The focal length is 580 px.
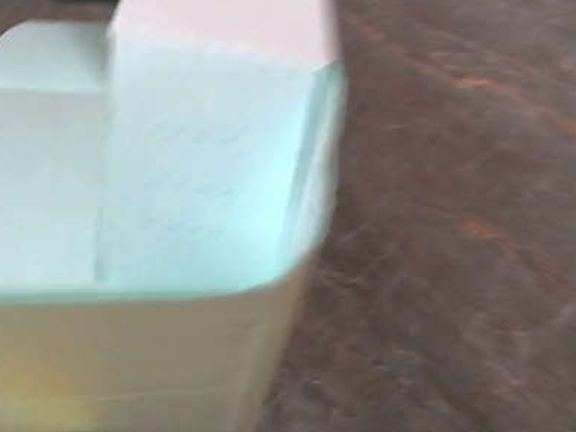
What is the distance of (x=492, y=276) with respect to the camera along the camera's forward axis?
308mm

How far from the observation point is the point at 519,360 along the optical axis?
283mm

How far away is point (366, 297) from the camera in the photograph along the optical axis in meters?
0.30

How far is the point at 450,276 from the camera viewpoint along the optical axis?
0.31m

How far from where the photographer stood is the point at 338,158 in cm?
34.8

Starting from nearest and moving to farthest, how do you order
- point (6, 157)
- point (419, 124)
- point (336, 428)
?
point (6, 157)
point (336, 428)
point (419, 124)

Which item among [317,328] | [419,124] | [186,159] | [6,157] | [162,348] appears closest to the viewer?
[162,348]

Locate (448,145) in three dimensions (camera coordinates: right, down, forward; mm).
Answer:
(96, -42, 356)

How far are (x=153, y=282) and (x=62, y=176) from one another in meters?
0.13

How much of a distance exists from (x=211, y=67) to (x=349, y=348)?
0.687 feet

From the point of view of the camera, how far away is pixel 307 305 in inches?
11.62

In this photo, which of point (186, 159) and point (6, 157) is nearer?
point (186, 159)

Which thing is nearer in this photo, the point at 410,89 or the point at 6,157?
the point at 6,157

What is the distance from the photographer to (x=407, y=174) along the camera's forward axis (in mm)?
343

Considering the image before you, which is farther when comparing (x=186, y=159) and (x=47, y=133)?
(x=47, y=133)

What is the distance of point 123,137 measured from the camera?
0.10m

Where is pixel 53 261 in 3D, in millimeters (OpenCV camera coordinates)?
(-82, 16, 195)

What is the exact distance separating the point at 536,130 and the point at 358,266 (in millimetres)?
149

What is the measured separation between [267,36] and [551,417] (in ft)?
0.79

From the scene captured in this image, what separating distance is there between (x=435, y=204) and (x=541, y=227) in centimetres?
5.8

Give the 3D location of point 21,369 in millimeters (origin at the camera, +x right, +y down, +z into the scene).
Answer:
(-40, 23, 81)

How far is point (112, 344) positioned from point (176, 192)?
0.04 metres

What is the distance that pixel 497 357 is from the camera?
28.4 cm
